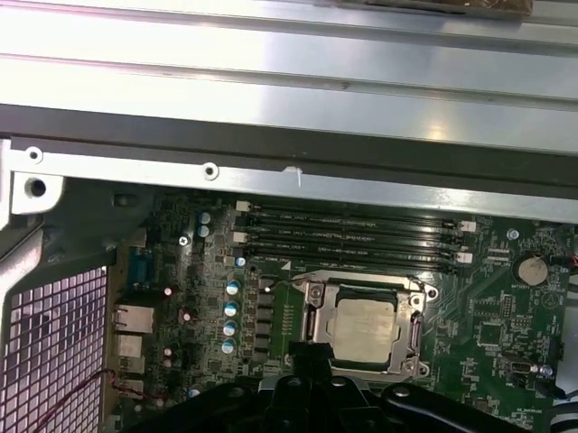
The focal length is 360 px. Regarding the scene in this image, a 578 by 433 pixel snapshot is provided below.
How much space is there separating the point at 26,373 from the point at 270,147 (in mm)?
150

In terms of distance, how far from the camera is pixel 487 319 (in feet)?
0.833

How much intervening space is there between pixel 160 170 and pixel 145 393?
0.686 ft

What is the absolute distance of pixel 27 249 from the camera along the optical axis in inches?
4.57

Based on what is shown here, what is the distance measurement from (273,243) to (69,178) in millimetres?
159

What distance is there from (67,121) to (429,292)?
0.779 ft

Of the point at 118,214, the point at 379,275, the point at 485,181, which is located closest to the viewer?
the point at 485,181

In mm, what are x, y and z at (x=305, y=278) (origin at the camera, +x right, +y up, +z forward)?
(12, -40, 251)

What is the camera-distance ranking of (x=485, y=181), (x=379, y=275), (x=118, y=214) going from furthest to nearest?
1. (x=379, y=275)
2. (x=118, y=214)
3. (x=485, y=181)

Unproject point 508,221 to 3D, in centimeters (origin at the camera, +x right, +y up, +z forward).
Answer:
(15.5, 0.0, 25.1)

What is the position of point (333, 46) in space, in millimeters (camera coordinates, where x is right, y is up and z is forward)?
(34, 132, 268)

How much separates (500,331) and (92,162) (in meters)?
0.276

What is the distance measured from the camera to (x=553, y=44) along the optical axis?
0.267m

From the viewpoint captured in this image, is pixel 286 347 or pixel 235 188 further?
pixel 286 347

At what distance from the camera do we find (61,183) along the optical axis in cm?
10.3

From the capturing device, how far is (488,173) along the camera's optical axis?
99 mm

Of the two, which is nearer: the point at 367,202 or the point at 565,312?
the point at 367,202

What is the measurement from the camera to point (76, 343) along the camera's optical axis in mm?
190

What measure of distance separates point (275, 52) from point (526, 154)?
0.214 meters

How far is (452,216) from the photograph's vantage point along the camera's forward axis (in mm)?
247

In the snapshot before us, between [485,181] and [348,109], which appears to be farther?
[348,109]

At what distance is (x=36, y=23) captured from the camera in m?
0.259

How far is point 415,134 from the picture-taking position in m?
0.270
